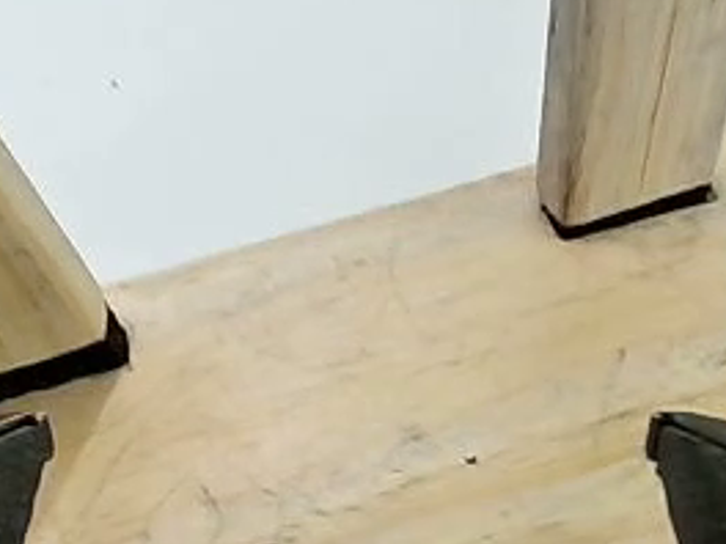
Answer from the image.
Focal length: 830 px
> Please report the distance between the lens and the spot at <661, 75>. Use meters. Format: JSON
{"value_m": 0.194}
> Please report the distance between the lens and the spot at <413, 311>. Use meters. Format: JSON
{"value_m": 0.199}
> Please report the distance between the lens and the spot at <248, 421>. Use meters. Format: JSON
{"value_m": 0.181}
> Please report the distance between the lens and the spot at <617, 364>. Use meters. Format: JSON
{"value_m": 0.177}
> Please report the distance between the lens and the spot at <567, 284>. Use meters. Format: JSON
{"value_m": 0.197}
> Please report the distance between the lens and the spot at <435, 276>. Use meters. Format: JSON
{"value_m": 0.207}
